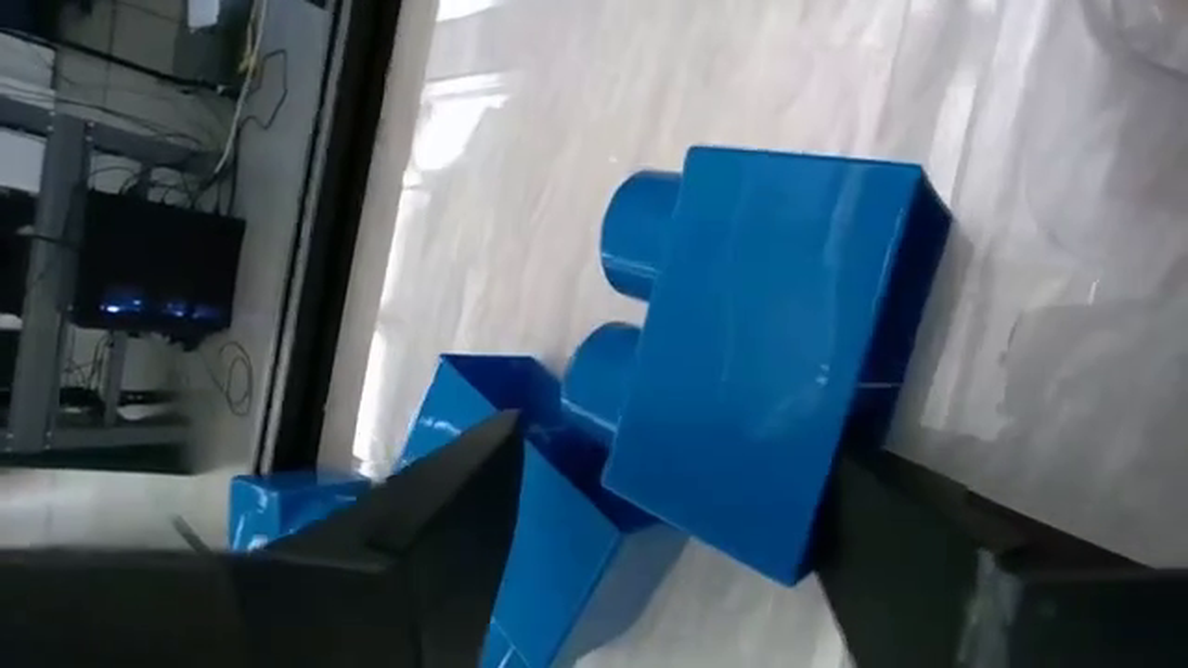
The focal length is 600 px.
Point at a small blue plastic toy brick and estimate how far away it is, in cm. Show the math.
Pixel: (776, 247)
Endpoints: (683, 528), (797, 157)
Span in pixels = √((797 - 683)² + (528 - 157)²) = 388 px
Real span ≈ 5.7 cm
Depth = focal length × real span / span in pixels = 600 × 5.7 / 388 = 8.8 cm
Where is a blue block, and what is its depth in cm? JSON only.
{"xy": [283, 501], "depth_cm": 18.3}
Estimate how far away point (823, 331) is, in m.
0.081
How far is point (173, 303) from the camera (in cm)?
226.8
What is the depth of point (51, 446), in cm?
225.0
